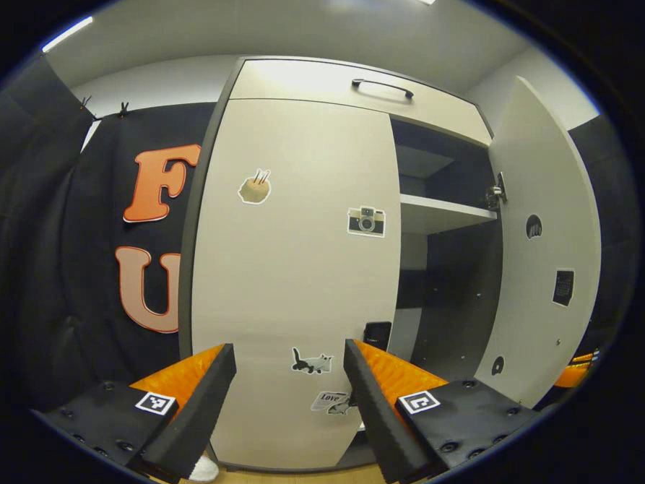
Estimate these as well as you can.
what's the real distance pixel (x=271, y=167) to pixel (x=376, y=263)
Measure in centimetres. 18.8 cm
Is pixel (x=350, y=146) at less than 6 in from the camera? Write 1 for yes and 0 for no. 0
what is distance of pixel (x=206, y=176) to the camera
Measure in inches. 10.1 in
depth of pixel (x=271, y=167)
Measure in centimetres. 27.2 cm
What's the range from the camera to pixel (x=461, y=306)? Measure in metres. 0.434 m
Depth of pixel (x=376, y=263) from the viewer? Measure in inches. 10.9 in
